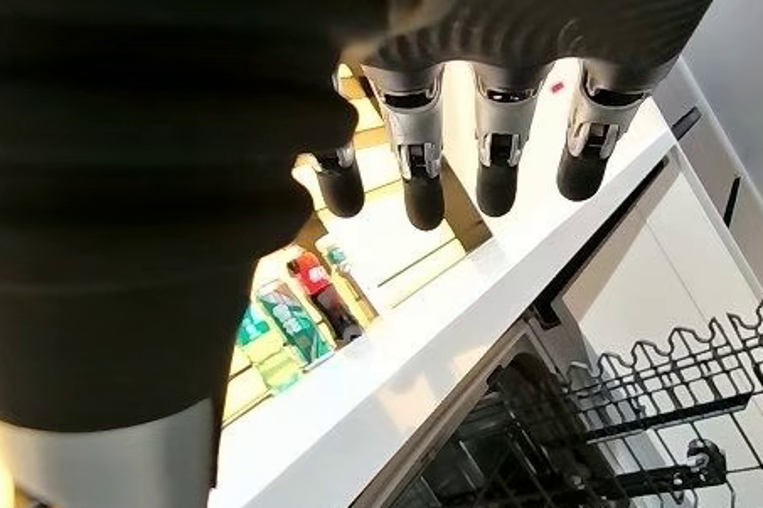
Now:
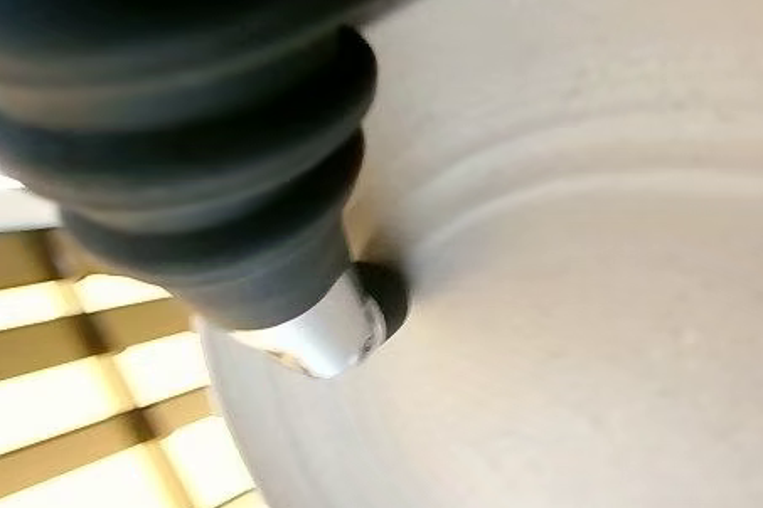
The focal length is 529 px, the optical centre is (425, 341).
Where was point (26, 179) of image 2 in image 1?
out of view
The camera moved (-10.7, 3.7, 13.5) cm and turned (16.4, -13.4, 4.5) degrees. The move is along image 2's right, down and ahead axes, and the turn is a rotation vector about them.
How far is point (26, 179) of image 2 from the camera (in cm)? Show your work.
Same point in image 1: out of view, so can't triangulate
Depth by eye ~ 5.4 cm
